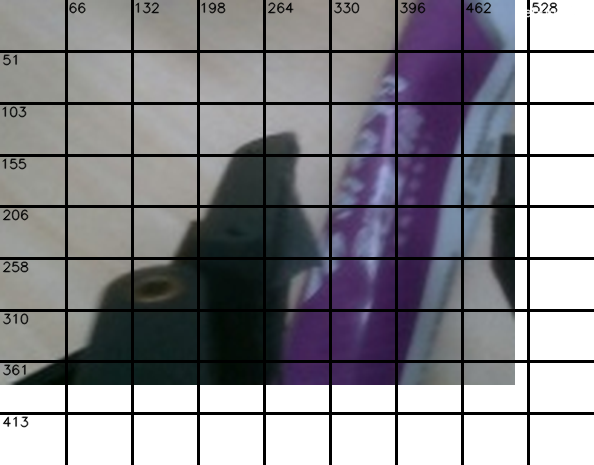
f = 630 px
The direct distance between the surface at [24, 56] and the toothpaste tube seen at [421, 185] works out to 12.1 centimeters.
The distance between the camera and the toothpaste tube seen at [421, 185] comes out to 14.0 centimeters.
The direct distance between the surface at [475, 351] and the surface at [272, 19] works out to 10.8 centimeters.
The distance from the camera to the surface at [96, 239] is 16.8 centimeters.
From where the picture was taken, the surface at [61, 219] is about 17.1 centimeters away.
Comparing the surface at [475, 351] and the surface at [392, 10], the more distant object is the surface at [392, 10].
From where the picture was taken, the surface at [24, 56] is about 18.8 centimeters away.
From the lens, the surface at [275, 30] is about 18.1 centimeters away.
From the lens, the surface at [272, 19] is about 18.3 centimeters away.
